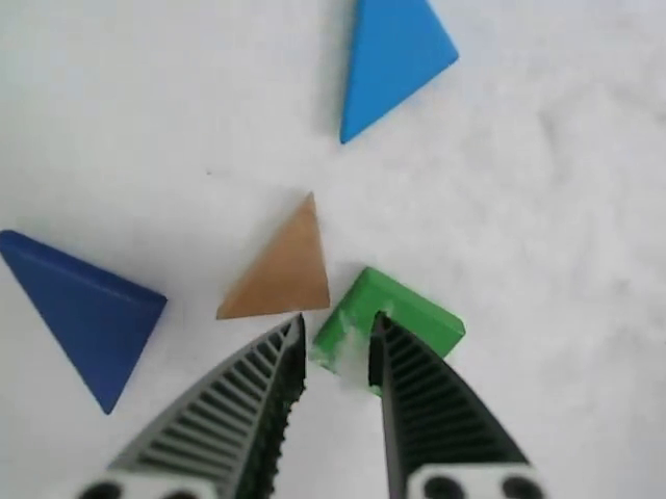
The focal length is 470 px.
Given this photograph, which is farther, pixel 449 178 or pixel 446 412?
pixel 449 178

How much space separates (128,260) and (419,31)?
3.90 inches

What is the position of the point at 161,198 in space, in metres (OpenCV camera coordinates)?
(-0.047, -0.014, 0.128)

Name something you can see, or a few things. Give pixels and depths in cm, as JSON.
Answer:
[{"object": "light blue triangle", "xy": [394, 57], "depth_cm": 10.7}, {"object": "dark blue triangle", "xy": [84, 306], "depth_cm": 13.4}, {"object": "tan triangle", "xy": [279, 279], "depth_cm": 13.5}]

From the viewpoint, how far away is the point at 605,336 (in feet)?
0.51

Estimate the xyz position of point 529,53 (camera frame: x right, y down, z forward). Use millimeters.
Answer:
(47, -48, 114)

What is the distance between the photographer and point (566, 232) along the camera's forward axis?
13.6 centimetres

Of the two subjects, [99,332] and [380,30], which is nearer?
[380,30]

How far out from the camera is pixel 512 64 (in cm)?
11.5

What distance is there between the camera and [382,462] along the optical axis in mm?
178

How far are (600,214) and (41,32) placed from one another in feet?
0.50

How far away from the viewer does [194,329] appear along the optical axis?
148 millimetres

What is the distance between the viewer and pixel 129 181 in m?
0.13

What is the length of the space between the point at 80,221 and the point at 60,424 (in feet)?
0.27

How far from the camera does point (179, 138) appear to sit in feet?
0.40

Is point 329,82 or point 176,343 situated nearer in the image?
point 329,82

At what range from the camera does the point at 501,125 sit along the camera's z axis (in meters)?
0.12

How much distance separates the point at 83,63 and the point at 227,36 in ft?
0.12
